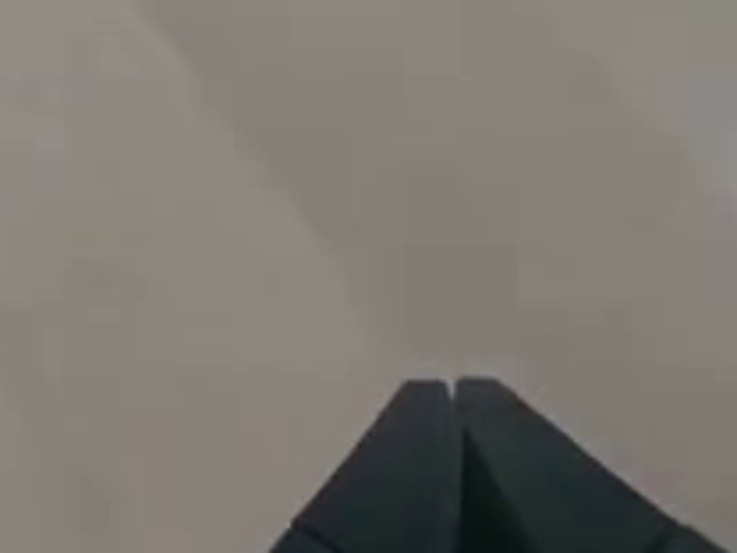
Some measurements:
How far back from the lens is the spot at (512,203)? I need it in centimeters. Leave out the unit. 16.2
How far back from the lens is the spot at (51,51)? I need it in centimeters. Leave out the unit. 20.3
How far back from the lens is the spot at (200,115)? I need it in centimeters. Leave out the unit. 18.6
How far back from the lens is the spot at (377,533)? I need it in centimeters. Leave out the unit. 7.3
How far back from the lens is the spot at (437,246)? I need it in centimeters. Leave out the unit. 16.4
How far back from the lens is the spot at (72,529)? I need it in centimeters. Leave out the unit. 16.7
